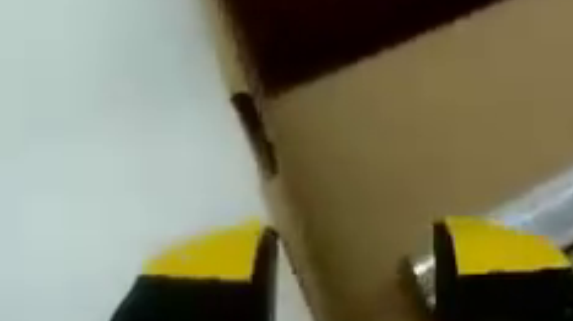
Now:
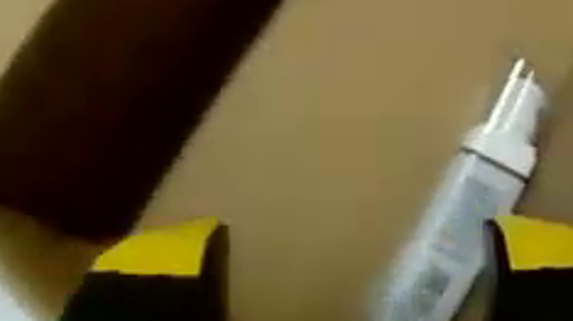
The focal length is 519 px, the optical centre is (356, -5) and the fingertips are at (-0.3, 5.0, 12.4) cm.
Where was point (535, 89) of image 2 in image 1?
out of view
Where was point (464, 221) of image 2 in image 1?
[553, 218]
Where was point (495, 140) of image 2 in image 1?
out of view
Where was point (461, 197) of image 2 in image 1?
[564, 201]
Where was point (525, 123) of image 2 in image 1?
out of view
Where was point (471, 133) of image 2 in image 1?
out of view
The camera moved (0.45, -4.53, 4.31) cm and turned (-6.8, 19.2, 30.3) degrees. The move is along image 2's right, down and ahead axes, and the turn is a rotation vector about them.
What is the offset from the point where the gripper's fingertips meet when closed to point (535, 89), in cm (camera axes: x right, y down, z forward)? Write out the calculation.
In image 1: out of view, so can't triangulate
Depth ≈ 18.5 cm
Right of the camera ≈ 6.7 cm
Down from the camera ≈ 3.5 cm
From the fingertips = (right, down, depth) − fingertips = (6.7, 3.5, 18.5) − (-0.3, 5.0, 12.4) = (7.0, -1.5, 6.1) cm
Between the fingers? no
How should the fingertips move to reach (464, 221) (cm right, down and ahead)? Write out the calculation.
In image 1: (553, 218)
Lens distortion: large, but it mostly cancels out here
With the camera's turn undone = (553, 218) rotated by (6.8, -19.2, -30.3) degrees = (433, 63)
Disparity in y = 63 − 221 = -158 px
Pixels from centre = 63 − (-5) = 68 px
Depth = (focal length × move down − pixels from centre × move ahead) ÷ disparity = (519 × (-4.53) − 68 × 4.31) ÷ (-158) = (-2351.07 − 293.08) ÷ (-158) = -2644.15 ÷ (-158) = 16.7 cm
Right of the camera ≈ 3.8 cm
Down from the camera ≈ 7.9 cm
From the fingertips = (right, down, depth) − fingertips = (3.8, 7.9, 16.7) − (-0.3, 5.0, 12.4) = (4.1, 2.9, 4.3) cm
Between the fingers? no
